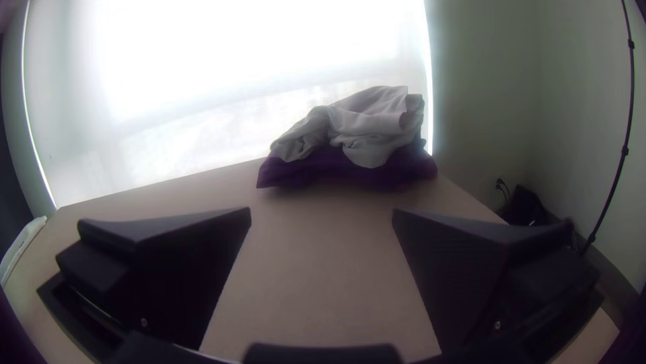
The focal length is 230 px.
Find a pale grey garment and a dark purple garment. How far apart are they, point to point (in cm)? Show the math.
Pale grey garment: pixel (369, 124), depth ~ 30.2 cm
Dark purple garment: pixel (326, 166), depth ~ 35.6 cm
Difference across the image ~ 8.0 cm
Depth difference = 35.6 - 30.2 = 5.4 cm
Distance = sqrt(difference across the image**2 + depth difference**2) = sqrt(8.0**2 + 5.4**2) = 9.7 cm
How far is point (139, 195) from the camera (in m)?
0.440
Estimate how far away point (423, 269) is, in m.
0.077
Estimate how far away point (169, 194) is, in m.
0.431
